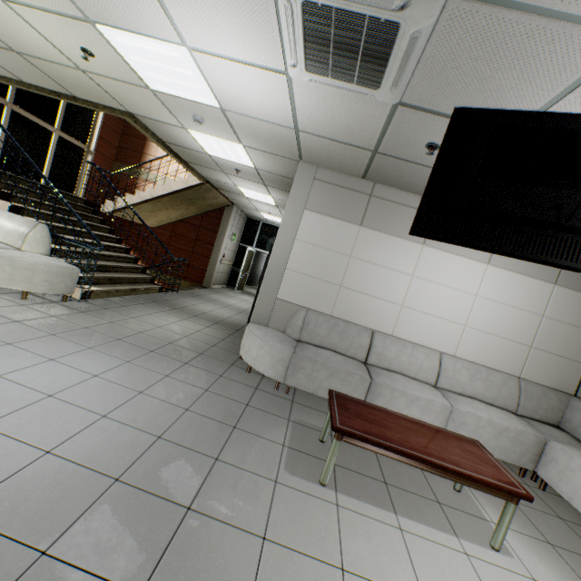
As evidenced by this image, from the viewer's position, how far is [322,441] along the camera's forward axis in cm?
303

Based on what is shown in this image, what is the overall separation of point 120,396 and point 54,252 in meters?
3.61

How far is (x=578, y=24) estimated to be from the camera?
1.53 meters

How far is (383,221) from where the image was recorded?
454 centimetres

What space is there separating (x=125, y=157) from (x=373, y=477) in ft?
42.6

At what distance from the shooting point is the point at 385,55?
6.65ft

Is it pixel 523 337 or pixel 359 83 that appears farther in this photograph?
pixel 523 337

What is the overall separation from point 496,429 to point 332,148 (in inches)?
163

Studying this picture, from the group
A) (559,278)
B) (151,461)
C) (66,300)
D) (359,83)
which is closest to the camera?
(151,461)

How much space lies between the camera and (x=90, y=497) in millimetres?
1690

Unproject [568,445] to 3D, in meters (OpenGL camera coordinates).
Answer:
(3.40, -1.89, -3.55)

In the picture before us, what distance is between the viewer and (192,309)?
6992mm

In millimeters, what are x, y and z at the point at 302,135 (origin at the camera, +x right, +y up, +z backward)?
(157, 1980, -3717)

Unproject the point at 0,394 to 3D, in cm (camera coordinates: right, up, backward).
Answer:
(-227, -81, -227)

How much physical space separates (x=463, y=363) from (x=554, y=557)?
7.50ft

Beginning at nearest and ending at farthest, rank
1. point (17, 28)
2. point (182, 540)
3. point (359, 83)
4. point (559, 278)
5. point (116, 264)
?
point (182, 540) → point (359, 83) → point (17, 28) → point (559, 278) → point (116, 264)

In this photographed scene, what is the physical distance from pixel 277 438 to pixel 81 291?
4.40 meters

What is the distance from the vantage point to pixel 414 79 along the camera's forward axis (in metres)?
2.23

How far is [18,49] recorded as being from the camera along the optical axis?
384 centimetres

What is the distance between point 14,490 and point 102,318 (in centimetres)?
334

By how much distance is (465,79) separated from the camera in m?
2.08

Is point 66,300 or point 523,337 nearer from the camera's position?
point 523,337

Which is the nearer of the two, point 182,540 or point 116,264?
point 182,540
